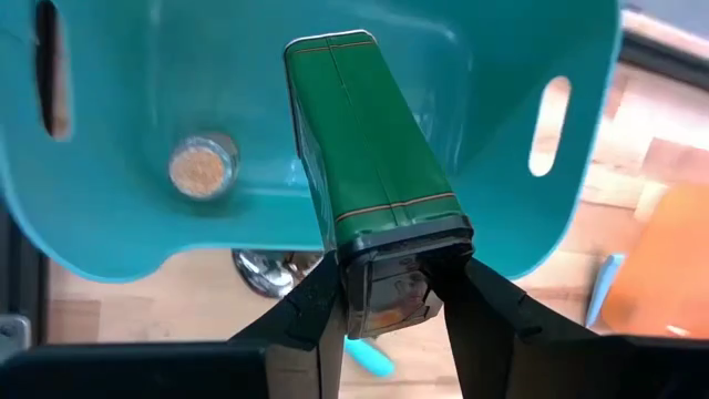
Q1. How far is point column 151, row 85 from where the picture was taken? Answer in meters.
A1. Looks like 0.240 meters.

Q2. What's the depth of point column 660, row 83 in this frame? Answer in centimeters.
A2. Somewhere near 33.8 centimeters.

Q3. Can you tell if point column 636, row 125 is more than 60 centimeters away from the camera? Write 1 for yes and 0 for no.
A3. 0

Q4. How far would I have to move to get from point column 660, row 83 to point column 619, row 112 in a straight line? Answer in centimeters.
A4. About 4.9 centimeters.

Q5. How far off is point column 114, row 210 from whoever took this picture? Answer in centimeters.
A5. It's roughly 19.3 centimeters from the lens.

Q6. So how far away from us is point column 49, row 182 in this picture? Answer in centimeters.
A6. Roughly 16.1 centimeters.

